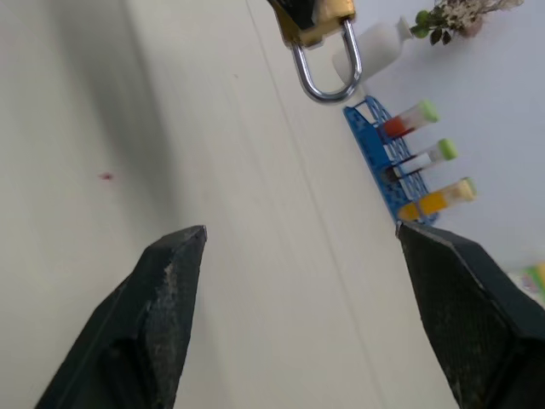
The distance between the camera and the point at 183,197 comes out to twenty-two centimetres.
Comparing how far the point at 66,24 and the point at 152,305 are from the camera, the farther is the point at 66,24.
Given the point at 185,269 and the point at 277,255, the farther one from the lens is the point at 277,255.
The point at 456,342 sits seven centimetres from the camera.
